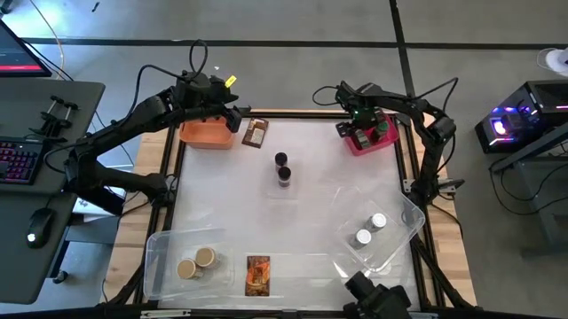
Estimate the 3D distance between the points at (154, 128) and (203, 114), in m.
0.123
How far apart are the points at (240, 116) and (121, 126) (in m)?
0.279
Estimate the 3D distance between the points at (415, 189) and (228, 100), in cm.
66.0
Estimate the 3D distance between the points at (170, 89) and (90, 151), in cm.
22.9
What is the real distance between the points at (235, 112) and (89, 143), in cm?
34.2
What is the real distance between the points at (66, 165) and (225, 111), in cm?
40.8
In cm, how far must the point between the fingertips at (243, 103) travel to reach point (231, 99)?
3.9
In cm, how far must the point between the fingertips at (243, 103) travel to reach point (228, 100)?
4.5
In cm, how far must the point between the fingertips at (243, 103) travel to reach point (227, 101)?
4.8
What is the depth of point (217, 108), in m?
0.752
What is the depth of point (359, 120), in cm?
98.3
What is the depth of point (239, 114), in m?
0.736
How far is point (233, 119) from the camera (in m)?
0.727
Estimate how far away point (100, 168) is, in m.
0.734
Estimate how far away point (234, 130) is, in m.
0.749
